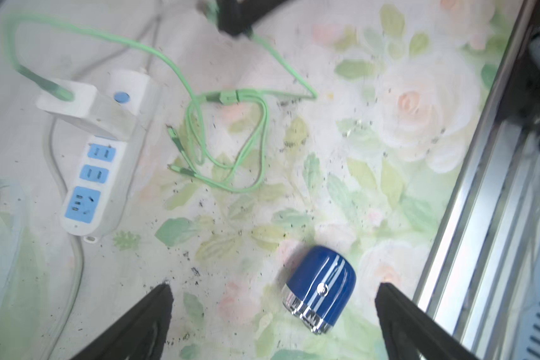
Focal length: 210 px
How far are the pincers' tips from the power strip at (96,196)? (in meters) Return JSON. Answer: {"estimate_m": 0.250}
